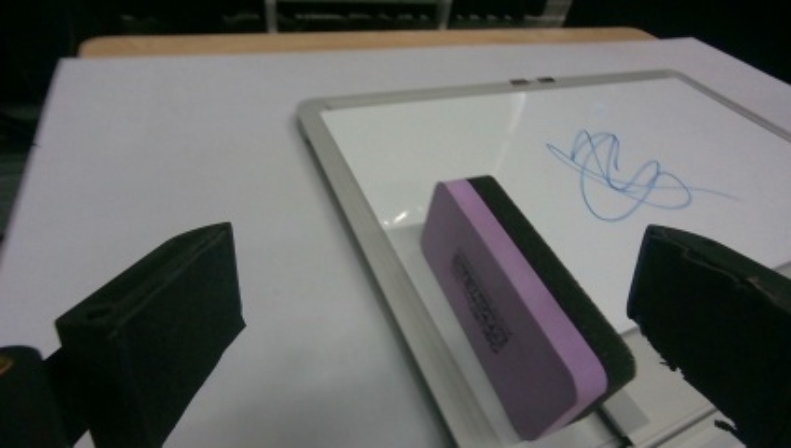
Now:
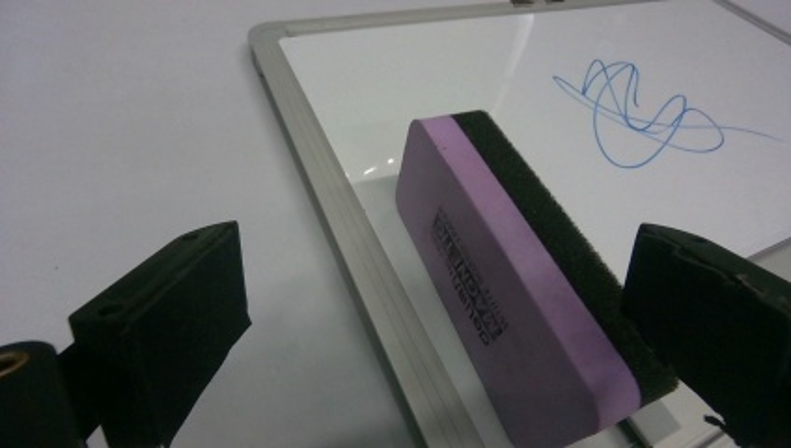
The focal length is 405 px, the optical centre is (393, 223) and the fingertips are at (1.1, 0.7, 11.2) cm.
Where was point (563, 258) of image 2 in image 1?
[551, 282]
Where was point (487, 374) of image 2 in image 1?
[495, 375]
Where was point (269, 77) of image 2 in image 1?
[315, 143]
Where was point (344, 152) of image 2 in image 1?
[377, 204]
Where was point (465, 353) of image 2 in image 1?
[478, 363]
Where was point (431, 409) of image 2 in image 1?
[452, 402]
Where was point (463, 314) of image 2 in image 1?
[477, 330]
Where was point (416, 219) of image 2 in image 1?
[439, 257]
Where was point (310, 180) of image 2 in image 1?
[352, 226]
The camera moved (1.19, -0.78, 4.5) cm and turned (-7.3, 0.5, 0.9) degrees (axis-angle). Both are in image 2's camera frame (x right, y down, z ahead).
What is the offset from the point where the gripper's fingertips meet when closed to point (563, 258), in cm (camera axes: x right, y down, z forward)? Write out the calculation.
Match in image 1: (551, 282)
Lens distortion: small
With the camera's turn undone = (551, 282) rotated by (7.3, -0.5, -0.9) degrees = (546, 227)
Disparity in y = 227 − 258 = -31 px
Pixels from centre = 227 − 223 = 4 px
Depth = (focal length × move down − pixels from centre × move ahead) / disparity = (405 × (-0.78) − 4 × 4.5) / (-31) = (-315.9 − 18) / (-31) = -333.9 / (-31) = 10.8 cm
Right of the camera = (x − centre x) × depth / focal length = (563 − 393) × 10.8 / 405 = 4.5 cm
Down from the camera = (y − centre y) × depth / focal length = (258 − 223) × 10.8 / 405 = 0.9 cm
From the fingertips = (right, down, depth) − fingertips = (4.5, 0.9, 10.8) − (1.1, 0.7, 11.2) = (3.4, 0.2, -0.4) cm
Between the fingers? maybe
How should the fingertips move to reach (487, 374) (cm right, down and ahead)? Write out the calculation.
Match in image 1: (495, 375)
Lens distortion: small
With the camera's turn undone = (495, 375) rotated by (7.3, -0.5, -0.9) degrees = (489, 317)
Disparity in y = 317 − 374 = -57 px
Pixels from centre = 317 − 223 = 94 px
Depth = (focal length × move down − pixels from centre × move ahead) / disparity = (405 × (-0.78) − 94 × 4.5) / (-57) = (-315.9 − 423) / (-57) = -738.9 / (-57) = 13.0 cm
Right of the camera = (x − centre x) × depth / focal length = (487 − 393) × 13.0 / 405 = 3.0 cm
Down from the camera = (y − centre y) × depth / focal length = (374 − 223) × 13.0 / 405 = 4.8 cm
From the fingertips = (right, down, depth) − fingertips = (3.0, 4.8, 13.0) − (1.1, 0.7, 11.2) = (1.9, 4.1, 1.8) cm
Between the fingers? no
